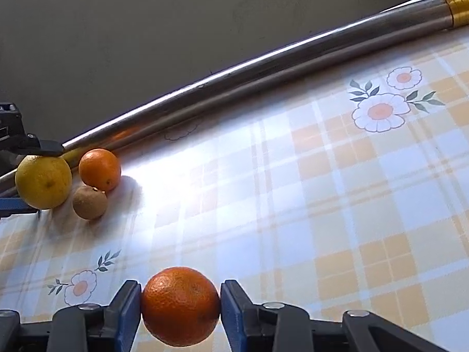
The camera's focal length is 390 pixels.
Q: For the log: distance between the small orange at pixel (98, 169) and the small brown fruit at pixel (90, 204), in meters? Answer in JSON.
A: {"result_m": 0.031}
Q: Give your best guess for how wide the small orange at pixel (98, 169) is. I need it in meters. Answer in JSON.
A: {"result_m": 0.037}
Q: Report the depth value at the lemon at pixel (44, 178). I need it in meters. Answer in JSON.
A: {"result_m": 0.332}
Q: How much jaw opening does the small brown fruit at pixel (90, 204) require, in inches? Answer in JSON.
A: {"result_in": 1.1}
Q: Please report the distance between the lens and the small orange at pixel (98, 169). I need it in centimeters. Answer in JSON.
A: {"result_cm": 31.1}
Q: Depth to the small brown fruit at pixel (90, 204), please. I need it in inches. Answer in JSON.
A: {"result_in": 11.7}
